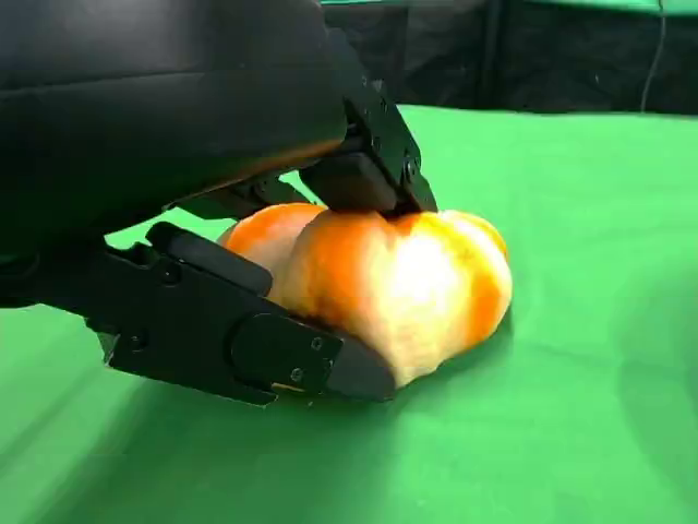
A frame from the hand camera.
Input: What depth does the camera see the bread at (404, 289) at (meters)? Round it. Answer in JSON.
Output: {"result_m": 0.12}
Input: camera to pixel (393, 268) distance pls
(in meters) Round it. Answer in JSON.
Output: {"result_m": 0.12}
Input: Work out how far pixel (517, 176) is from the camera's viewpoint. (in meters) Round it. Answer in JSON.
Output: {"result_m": 0.28}
